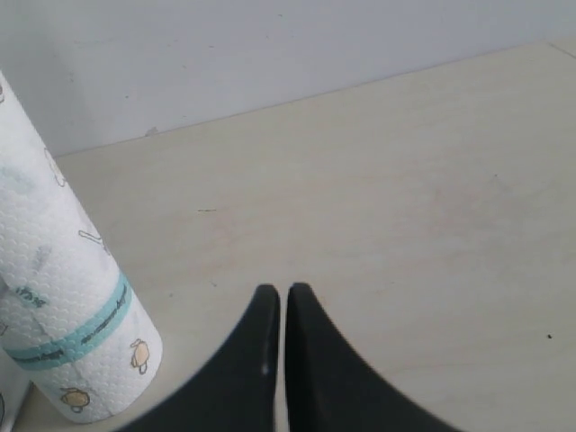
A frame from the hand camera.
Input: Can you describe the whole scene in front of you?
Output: I see a mostly empty light wood-coloured surface with a pale wall behind it. A white patterned paper towel roll stands at the left, partly cut off by the edge of the view. The two dark fingers of my gripper reach in from the bottom.
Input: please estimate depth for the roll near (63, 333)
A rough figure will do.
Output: Approximately 10 inches.
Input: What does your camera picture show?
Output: It shows my dark gripper fingers over a largely bare, light-coloured tabletop, with a printed paper towel roll on the left and a pale wall behind.
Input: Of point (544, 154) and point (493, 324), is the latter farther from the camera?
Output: No.
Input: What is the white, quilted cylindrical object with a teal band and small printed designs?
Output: A paper towel roll
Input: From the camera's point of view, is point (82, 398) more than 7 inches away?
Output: Yes.
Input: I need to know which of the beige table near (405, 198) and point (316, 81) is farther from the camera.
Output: Point (316, 81).
